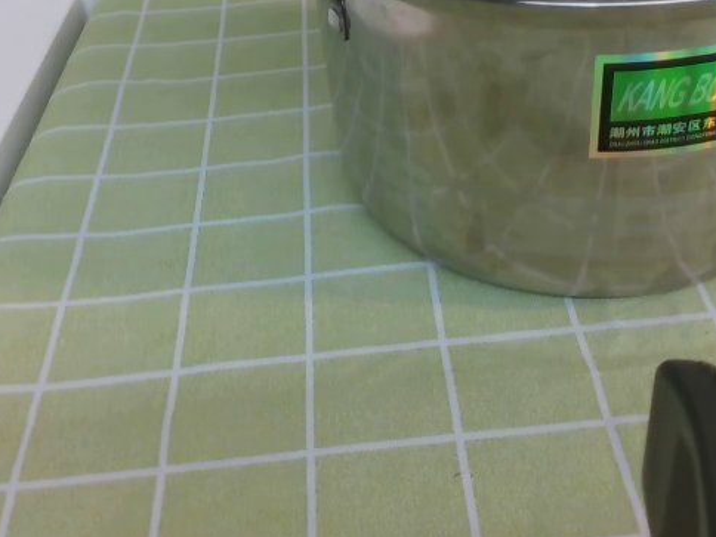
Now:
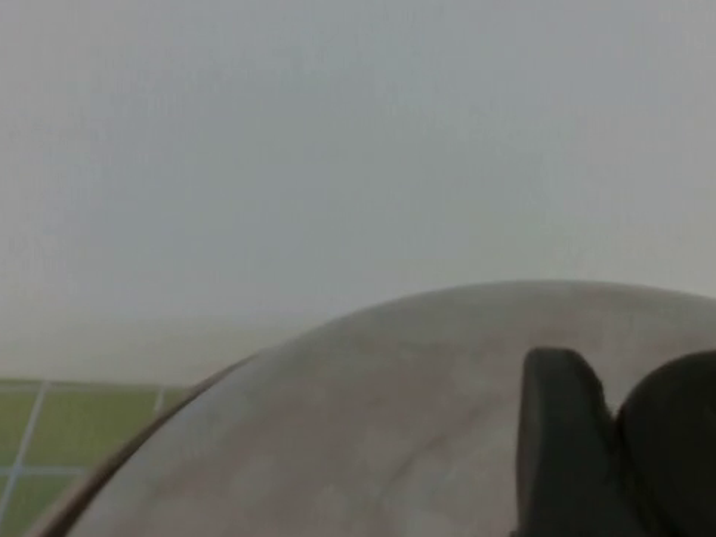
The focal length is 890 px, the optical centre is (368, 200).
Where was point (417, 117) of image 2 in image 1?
out of view
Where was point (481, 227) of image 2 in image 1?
out of view
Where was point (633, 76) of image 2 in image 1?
out of view
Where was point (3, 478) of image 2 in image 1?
[214, 13]
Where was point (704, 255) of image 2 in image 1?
out of view
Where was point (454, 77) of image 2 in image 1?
out of view
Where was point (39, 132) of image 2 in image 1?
out of view
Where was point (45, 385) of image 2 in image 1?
out of view
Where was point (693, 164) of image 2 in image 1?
out of view
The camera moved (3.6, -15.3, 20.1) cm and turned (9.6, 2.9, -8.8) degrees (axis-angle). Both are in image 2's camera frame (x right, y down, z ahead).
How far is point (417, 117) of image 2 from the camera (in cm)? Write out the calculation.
In image 1: out of view, so can't triangulate
Estimated depth ~ 32.5 cm
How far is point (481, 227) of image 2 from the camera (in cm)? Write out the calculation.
In image 1: out of view, so can't triangulate
Estimated depth ~ 35.2 cm
